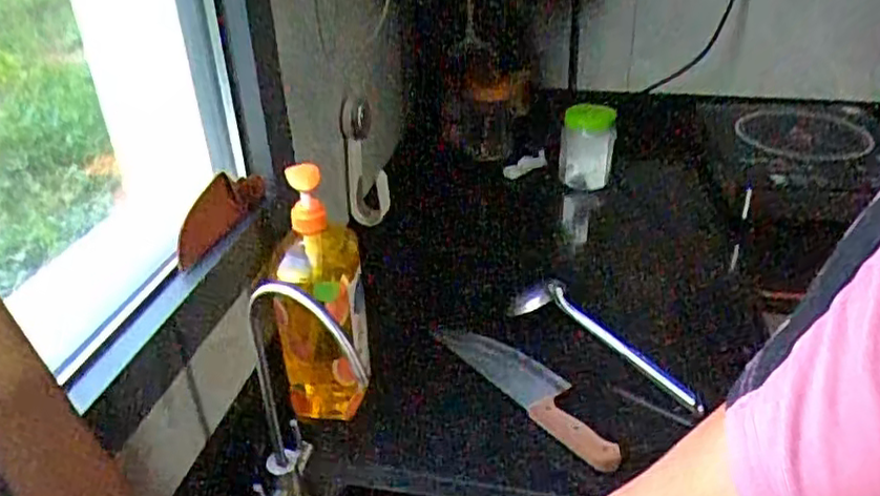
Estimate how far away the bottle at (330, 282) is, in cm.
76.5
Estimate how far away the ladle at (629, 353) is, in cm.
86.8
